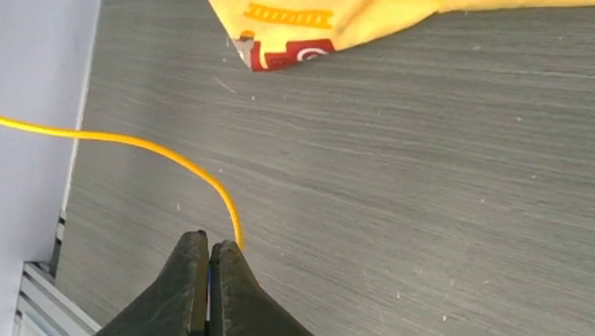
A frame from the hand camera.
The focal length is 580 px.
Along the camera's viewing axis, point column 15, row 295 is 776 mm out.
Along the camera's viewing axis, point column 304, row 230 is 461 mm out.
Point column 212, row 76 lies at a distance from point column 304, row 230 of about 181 mm.
